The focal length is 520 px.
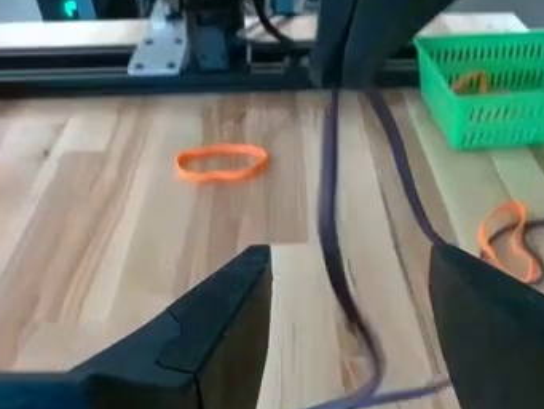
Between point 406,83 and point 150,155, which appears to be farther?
point 406,83

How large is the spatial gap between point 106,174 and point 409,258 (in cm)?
24.0

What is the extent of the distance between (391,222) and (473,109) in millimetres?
112

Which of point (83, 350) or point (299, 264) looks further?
point (299, 264)

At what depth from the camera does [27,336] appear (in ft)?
1.00

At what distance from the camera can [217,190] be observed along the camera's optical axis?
0.39m

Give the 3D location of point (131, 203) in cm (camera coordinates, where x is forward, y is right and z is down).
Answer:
(38.7, -10.2, -0.1)

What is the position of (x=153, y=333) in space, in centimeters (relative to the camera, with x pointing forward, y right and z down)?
(6.9, -1.5, 1.6)

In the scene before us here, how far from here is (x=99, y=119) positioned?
474mm

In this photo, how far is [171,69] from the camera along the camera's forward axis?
492mm

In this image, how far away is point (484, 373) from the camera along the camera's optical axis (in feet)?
0.26

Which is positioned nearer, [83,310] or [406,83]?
[83,310]

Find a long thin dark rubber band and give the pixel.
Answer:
(329, 227)

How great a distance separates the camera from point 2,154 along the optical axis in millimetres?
439

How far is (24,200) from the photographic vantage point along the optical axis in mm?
394

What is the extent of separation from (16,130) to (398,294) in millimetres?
358

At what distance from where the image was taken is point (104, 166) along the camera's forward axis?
422 mm

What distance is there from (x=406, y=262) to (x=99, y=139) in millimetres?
278
